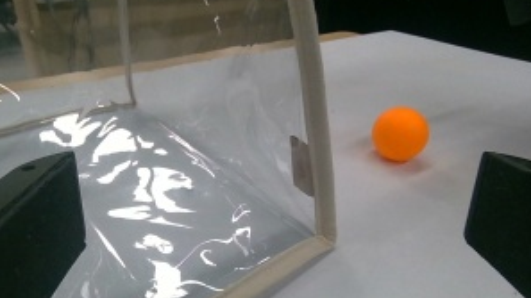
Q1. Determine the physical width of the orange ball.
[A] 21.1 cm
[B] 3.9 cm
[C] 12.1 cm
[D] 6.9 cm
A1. [B]

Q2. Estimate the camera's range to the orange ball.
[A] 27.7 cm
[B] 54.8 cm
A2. [A]

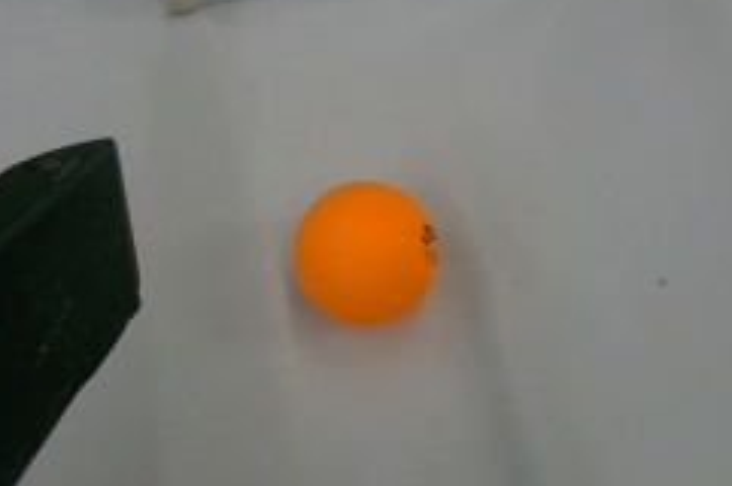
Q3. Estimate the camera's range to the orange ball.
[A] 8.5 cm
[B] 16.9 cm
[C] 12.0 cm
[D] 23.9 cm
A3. [B]

